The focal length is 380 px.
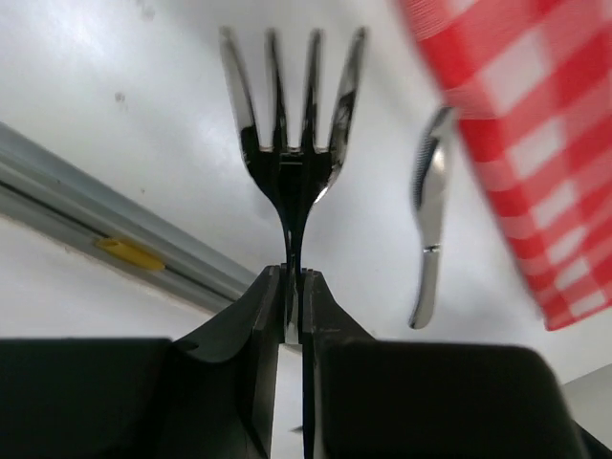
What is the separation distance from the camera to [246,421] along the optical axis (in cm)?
6.3

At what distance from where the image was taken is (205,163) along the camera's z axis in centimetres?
19.7

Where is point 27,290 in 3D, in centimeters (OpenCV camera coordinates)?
(-16.7, 3.4, 22.2)

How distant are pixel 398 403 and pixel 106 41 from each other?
175 mm

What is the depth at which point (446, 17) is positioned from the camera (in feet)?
0.51

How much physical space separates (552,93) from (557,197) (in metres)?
0.08

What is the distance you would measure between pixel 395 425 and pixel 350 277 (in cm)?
26.0

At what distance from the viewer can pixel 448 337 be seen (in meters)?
0.39

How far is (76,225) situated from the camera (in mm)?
212

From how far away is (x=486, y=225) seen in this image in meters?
0.28

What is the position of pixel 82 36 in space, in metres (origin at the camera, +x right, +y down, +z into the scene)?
(-0.089, -0.078, 0.148)

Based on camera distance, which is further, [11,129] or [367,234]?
[367,234]

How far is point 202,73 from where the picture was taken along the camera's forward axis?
6.54 inches

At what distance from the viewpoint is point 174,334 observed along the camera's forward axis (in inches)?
10.96

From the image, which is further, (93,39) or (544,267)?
(544,267)

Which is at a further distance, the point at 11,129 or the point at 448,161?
the point at 448,161

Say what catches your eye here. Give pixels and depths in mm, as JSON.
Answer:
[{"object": "knife", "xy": [428, 225], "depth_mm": 262}, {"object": "metal fork", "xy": [292, 176], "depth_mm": 125}, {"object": "grey metal rail", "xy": [115, 234], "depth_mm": 226}]

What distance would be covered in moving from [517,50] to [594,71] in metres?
0.05
